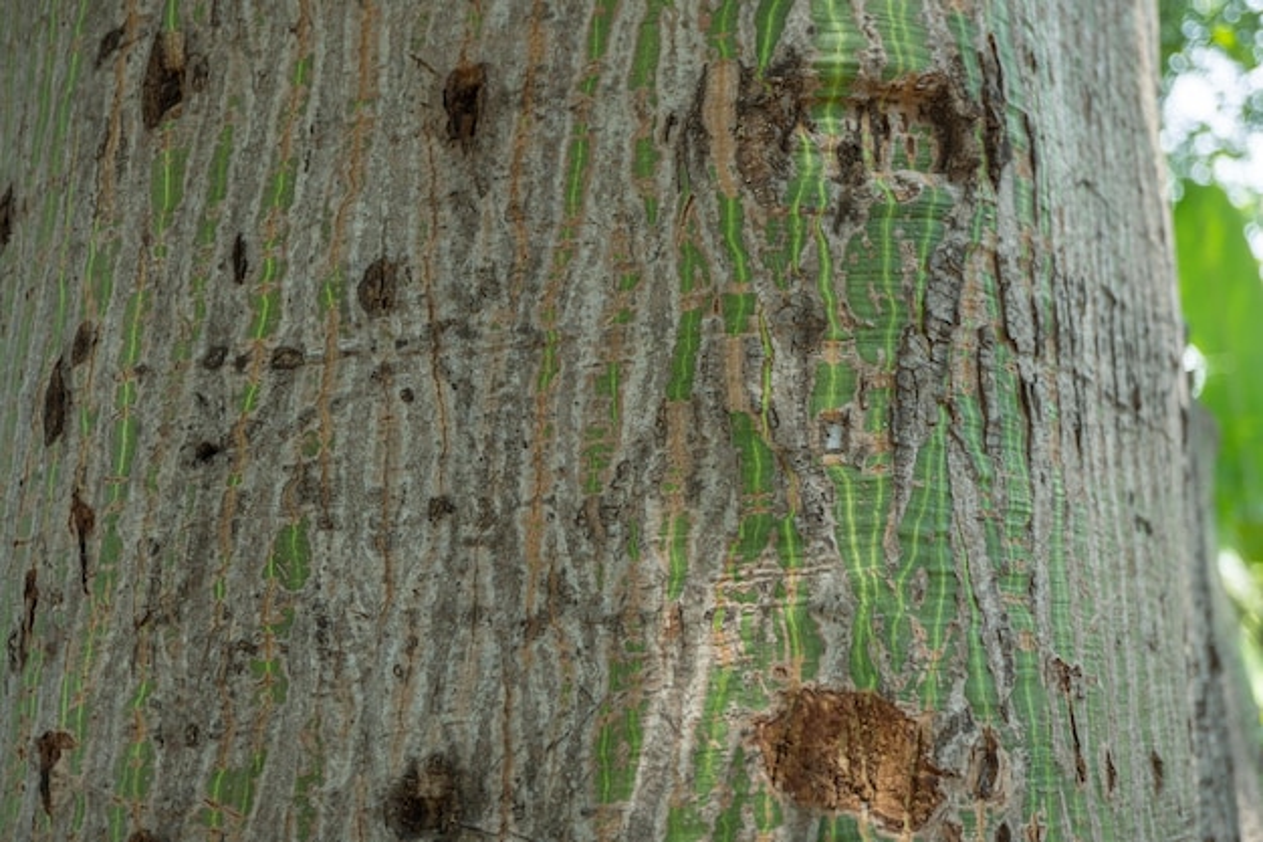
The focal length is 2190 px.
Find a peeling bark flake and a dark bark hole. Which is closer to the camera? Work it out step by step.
Peeling bark flake: pixel (852, 758), depth ≈ 83.9 cm
Dark bark hole: pixel (162, 77), depth ≈ 95.8 cm
Compare the depths: 83.9 < 95.8
Closer to the camera: peeling bark flake
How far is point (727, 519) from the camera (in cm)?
85.6
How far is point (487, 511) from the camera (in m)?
0.86
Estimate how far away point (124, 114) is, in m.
0.97
